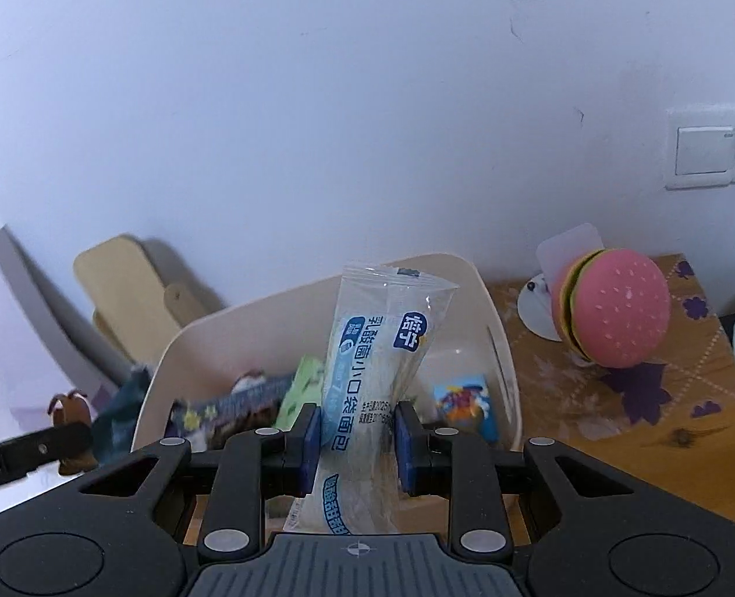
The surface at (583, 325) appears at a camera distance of 27.9 centimeters.
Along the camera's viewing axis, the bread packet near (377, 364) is 12.0 centimeters out.
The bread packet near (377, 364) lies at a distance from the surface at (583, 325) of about 21.7 centimeters.
